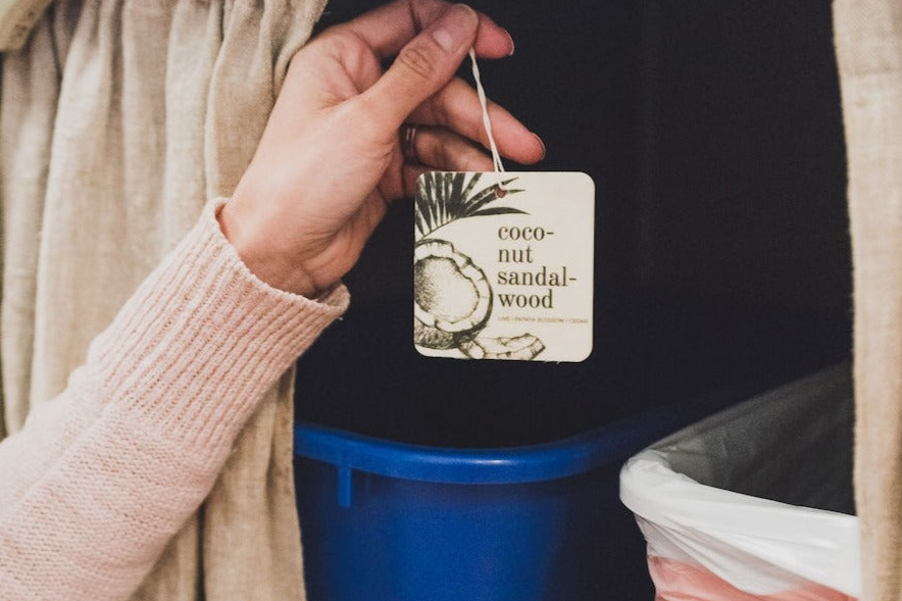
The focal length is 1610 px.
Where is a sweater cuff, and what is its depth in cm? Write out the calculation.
Position in the image: (205, 340)
Edges: (109, 399), (342, 285)
Apparent size = sqrt((342 - 109)**2 + (399 - 285)**2) = 259 px
Physical size ~ 11.2 cm
Distance = focal length * physical size / apparent size = 1610 * 11.2 / 259 = 69.6 cm
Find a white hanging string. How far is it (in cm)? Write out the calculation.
Position in the image: (486, 113)
Edges: (470, 48), (500, 172)
Apparent size = sqrt((500 - 470)**2 + (172 - 48)**2) = 128 px
Physical size ~ 5.4 cm
Distance = focal length * physical size / apparent size = 1610 * 5.4 / 128 = 67.9 cm
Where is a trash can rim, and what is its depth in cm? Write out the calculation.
Position in the image: (491, 458)
Edges: (298, 455), (708, 400)
Apparent size = sqrt((708 - 298)**2 + (455 - 400)**2) = 414 px
Physical size ~ 18.2 cm
Distance = focal length * physical size / apparent size = 1610 * 18.2 / 414 = 70.8 cm
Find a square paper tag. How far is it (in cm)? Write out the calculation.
Position in the image: (503, 266)
Edges: (495, 174), (511, 358)
Apparent size = sqrt((511 - 495)**2 + (358 - 174)**2) = 185 px
Physical size ~ 7.8 cm
Distance = focal length * physical size / apparent size = 1610 * 7.8 / 185 = 67.9 cm
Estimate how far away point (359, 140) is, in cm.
67.3
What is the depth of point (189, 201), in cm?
73.0
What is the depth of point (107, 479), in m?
0.701
